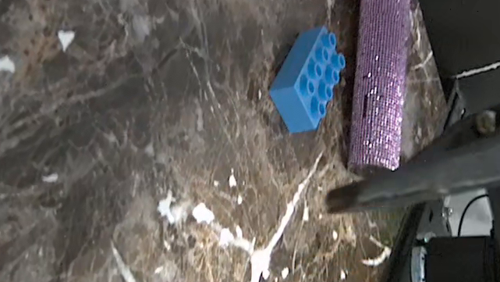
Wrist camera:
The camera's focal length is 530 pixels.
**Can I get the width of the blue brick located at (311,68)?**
Approx. 36 millimetres.

